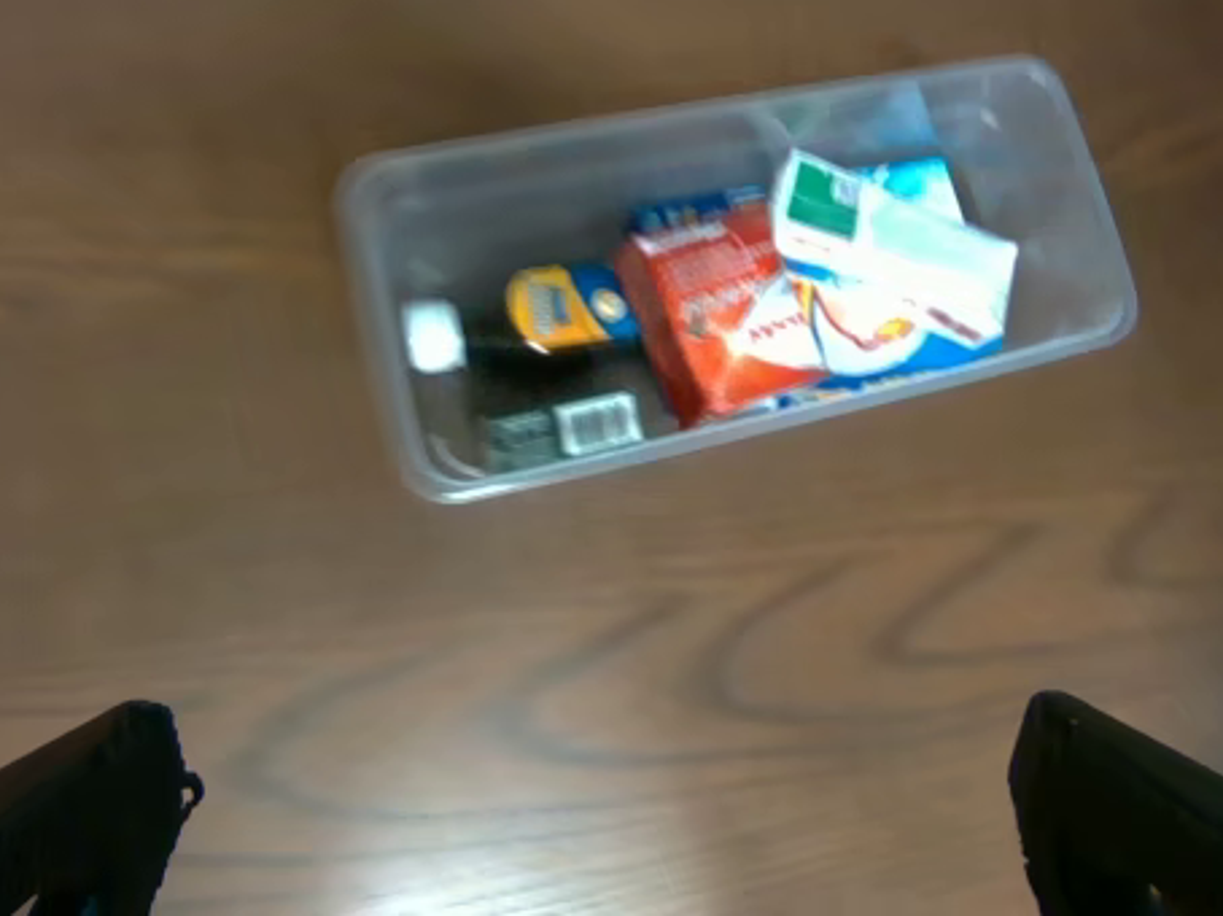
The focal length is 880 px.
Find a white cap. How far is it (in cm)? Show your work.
Position in the image: (429, 313)
Opposite edges: (426, 299), (441, 373)
Size in pixels = sqrt((441 - 426)**2 + (373 - 299)**2) = 76 px
Physical size ~ 3.4 cm
Distance from the camera = focal length * physical size / size in pixels = 880 * 3.4 / 76 = 39.4 cm
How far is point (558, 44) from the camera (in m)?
0.465
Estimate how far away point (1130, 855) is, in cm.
6.4
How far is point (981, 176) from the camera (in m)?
0.456
